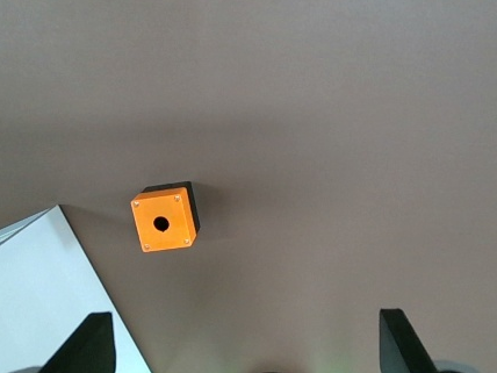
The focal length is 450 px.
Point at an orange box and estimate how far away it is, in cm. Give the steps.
Position in the image: (164, 209)
Endpoints: (161, 186), (170, 249)
Apparent size = √((170 - 161)² + (249 - 186)²) = 64 px
Physical size ≈ 9.0 cm
Depth = focal length × physical size / apparent size = 450 × 9.0 / 64 = 63.3 cm
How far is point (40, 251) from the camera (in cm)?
59.9
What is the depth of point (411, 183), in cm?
65.3
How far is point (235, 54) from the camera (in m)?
0.622
